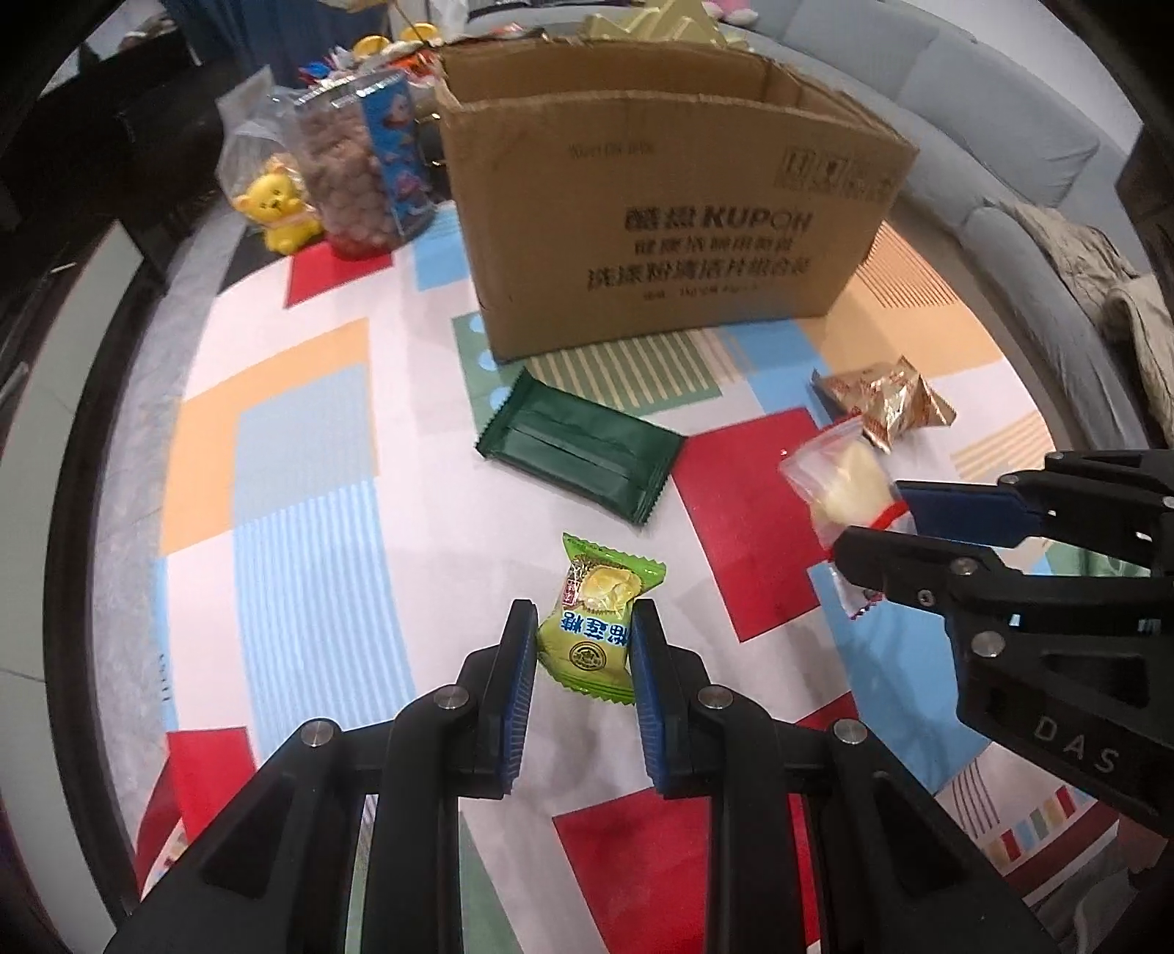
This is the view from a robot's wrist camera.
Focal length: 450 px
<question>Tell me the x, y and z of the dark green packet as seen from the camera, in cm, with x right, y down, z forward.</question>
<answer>(0.3, -2.4, 21.6)</answer>
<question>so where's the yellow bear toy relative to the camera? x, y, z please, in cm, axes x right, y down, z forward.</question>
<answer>(-26.7, -25.7, 26.0)</answer>
